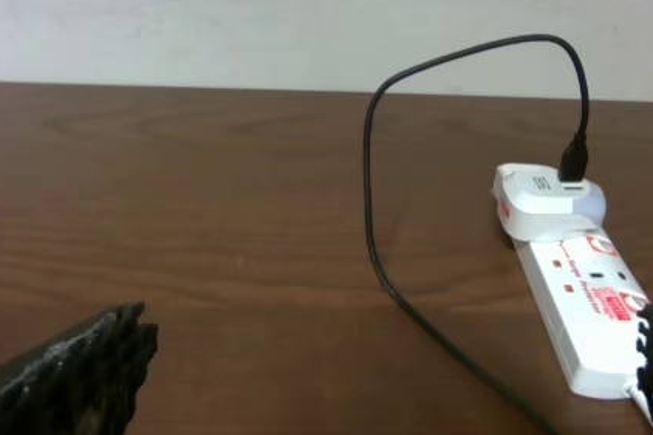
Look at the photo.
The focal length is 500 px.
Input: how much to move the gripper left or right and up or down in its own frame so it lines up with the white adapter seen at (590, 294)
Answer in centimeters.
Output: Right: 12.1 cm and down: 12.0 cm.
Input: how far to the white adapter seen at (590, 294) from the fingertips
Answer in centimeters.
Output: Around 23.7 cm.
